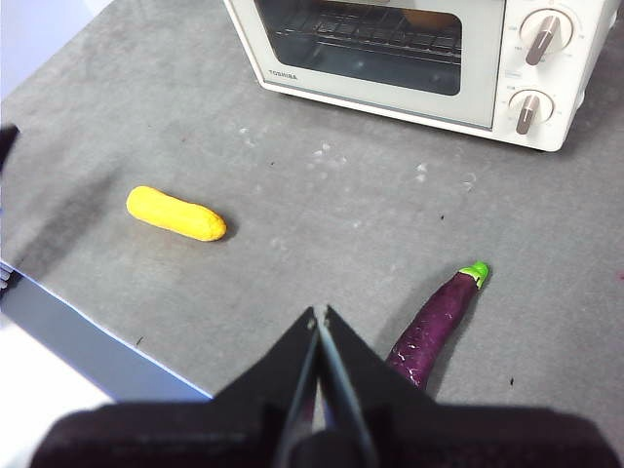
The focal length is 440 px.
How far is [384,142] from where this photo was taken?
0.512m

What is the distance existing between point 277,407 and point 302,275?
1.230 feet

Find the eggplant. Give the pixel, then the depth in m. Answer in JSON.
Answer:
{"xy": [436, 326], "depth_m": 0.353}

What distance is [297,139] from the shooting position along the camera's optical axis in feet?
1.796

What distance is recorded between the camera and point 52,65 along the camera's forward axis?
78.3 cm

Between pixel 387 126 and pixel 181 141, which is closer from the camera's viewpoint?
pixel 387 126

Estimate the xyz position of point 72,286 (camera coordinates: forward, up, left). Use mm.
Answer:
(508, -62, 284)

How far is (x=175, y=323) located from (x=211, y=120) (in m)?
0.292

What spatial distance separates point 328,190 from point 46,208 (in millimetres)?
385

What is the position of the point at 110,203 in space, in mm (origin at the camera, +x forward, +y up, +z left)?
(565, 38, 268)

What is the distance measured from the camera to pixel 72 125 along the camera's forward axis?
26.50 inches

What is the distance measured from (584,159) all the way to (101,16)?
856 millimetres

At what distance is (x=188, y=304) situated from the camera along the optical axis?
45.8 centimetres

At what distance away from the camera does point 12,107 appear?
74.0cm

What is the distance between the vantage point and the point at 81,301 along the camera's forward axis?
493 millimetres

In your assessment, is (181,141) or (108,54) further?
(108,54)

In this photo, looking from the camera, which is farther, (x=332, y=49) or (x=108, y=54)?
(x=108, y=54)

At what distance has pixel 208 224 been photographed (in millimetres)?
471
